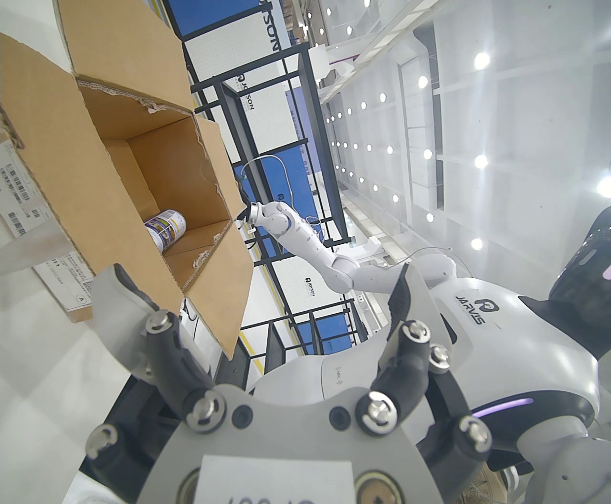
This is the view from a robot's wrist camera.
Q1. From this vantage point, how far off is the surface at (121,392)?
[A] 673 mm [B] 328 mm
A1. [B] 328 mm

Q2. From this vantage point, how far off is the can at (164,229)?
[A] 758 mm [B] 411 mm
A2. [B] 411 mm

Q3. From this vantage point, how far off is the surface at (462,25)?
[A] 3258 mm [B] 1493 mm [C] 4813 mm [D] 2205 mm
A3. [A] 3258 mm

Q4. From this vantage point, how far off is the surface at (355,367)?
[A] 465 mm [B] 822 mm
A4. [A] 465 mm

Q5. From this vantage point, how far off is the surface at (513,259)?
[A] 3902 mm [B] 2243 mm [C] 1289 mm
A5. [A] 3902 mm

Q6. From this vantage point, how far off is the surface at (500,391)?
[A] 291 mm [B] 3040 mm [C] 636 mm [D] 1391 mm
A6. [A] 291 mm

